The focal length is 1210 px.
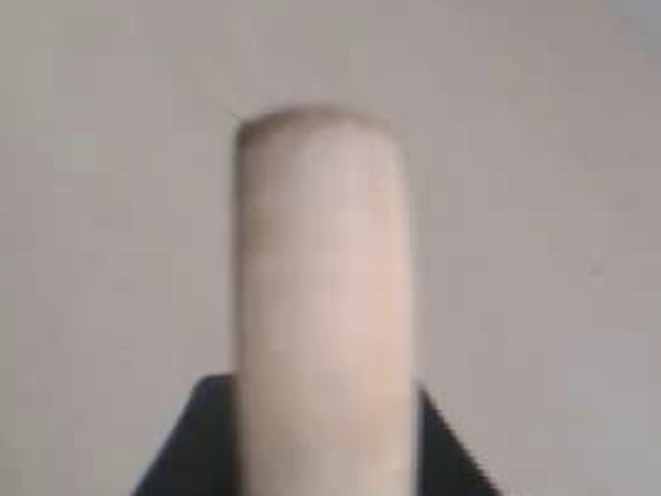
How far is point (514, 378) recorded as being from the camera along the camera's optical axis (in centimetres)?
52.2

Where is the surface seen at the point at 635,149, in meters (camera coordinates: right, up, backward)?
(0.182, 0.059, -0.731)

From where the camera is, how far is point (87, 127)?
0.56 metres

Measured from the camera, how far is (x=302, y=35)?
0.71 metres

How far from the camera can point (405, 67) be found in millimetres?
717

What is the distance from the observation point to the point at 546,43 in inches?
32.09

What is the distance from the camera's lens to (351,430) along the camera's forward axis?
0.08 m

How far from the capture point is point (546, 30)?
0.83 m

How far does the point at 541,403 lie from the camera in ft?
1.69

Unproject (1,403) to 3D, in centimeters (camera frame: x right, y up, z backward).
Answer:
(-11.2, -5.3, -41.9)

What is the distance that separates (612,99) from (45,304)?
0.44 m

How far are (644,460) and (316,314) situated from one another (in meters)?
0.46

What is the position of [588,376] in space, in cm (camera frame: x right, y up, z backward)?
(11.2, -5.5, -54.2)

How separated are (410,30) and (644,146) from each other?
159 millimetres

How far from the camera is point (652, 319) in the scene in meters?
0.59

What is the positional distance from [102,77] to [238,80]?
7.8cm

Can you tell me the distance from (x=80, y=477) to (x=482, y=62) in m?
0.44

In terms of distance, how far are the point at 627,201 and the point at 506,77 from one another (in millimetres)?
121
